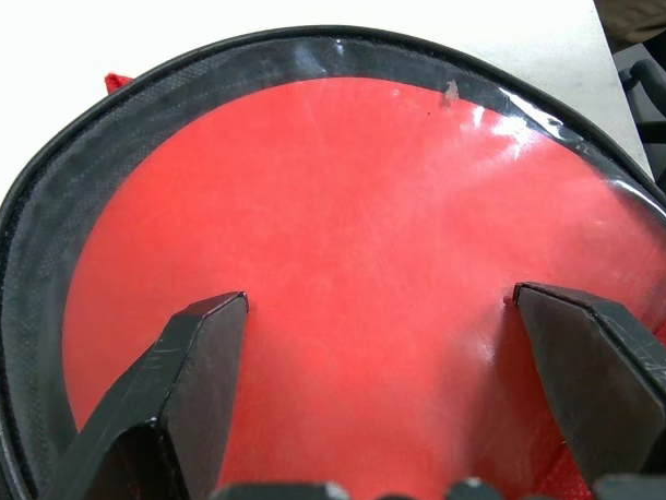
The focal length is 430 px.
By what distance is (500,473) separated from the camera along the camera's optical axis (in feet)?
0.308

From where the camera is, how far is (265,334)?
10.5 centimetres

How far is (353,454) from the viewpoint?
0.095 metres

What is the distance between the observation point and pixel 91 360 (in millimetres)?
99

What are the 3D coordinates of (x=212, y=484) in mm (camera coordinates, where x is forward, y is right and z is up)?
(74, -21, -40)

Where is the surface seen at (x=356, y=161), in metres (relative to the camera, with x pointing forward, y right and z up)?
(0.128, 0.007, 0.026)

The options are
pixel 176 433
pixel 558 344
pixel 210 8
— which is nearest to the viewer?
pixel 176 433

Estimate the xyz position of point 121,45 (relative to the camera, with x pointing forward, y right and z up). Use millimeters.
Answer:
(176, -86, 83)

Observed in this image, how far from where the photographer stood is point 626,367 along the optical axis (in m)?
0.065

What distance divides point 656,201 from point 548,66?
81 millimetres

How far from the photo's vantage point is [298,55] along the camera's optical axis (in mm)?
142

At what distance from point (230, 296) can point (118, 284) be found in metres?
0.031

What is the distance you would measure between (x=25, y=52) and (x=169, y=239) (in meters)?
0.125

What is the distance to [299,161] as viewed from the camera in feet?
0.417

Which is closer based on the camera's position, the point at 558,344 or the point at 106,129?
the point at 558,344

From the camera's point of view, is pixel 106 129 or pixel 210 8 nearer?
pixel 106 129

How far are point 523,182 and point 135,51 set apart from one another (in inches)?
6.14

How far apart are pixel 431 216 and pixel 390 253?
0.017 metres

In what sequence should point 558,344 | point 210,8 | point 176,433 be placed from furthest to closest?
point 210,8
point 558,344
point 176,433

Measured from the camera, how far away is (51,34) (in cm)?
17.7

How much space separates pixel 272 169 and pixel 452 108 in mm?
61

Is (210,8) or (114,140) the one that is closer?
(114,140)

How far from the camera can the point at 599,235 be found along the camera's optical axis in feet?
0.390
